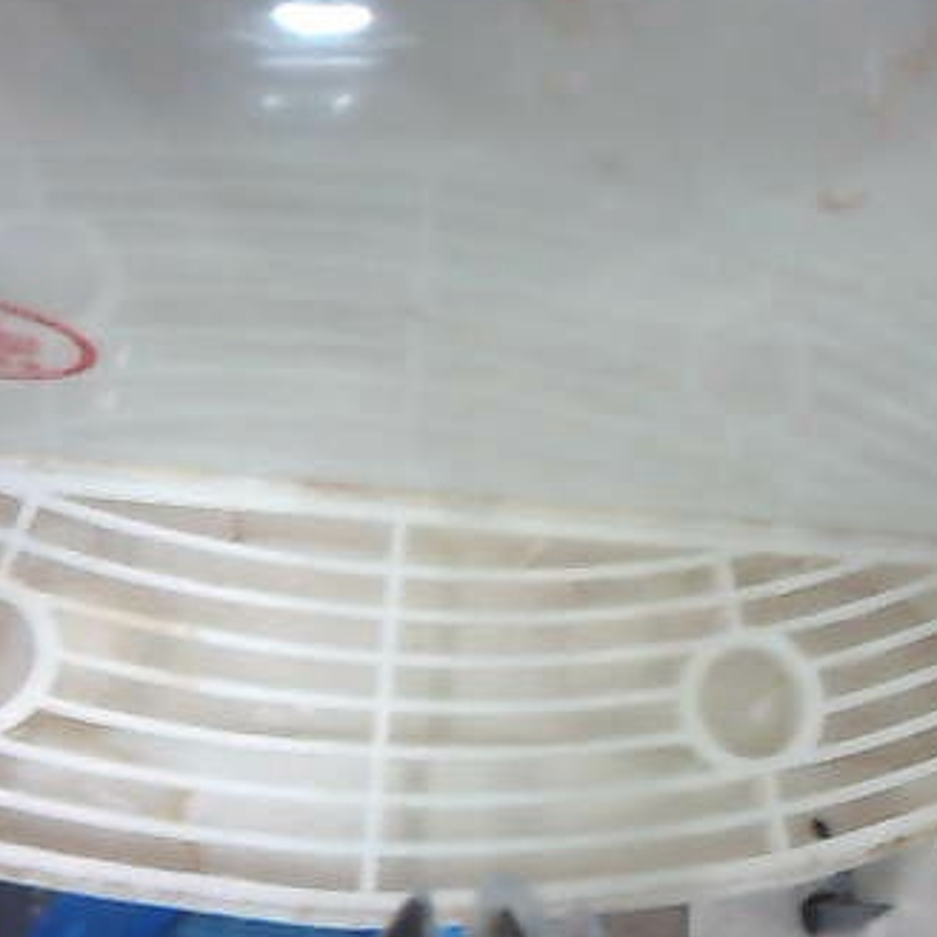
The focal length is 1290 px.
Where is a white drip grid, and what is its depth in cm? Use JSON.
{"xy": [404, 675], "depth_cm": 20.5}
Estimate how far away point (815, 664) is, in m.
0.22
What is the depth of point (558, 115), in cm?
10.4
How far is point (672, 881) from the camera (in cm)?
20.5
